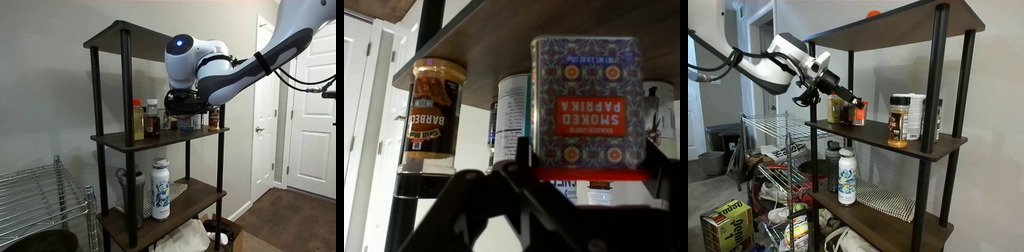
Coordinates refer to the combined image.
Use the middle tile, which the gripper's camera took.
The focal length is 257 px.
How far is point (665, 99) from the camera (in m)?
0.286
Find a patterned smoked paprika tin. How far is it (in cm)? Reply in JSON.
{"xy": [590, 84], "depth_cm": 13.8}
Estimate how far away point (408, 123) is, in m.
0.255
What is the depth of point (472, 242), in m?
0.101
